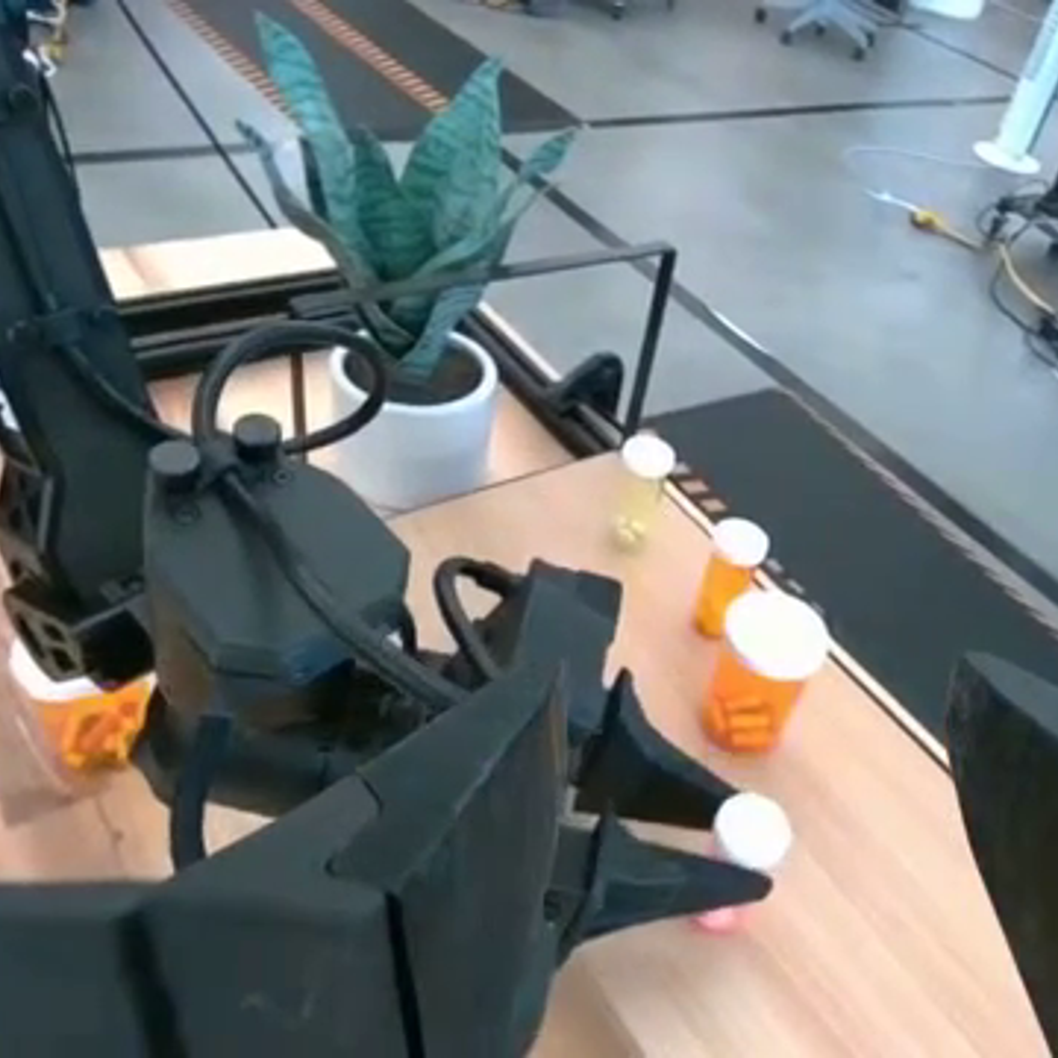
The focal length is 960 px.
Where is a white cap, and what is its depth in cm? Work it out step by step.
Pixel: (750, 821)
Edge pixels: (715, 833), (792, 833)
Size in the image = 792 - 715 = 77 px
True size ≈ 2.8 cm
Depth = focal length · true size / size in the image = 960 · 2.8 / 77 = 34.9 cm
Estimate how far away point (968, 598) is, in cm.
198.8
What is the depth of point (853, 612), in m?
1.874
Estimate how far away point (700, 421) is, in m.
2.278
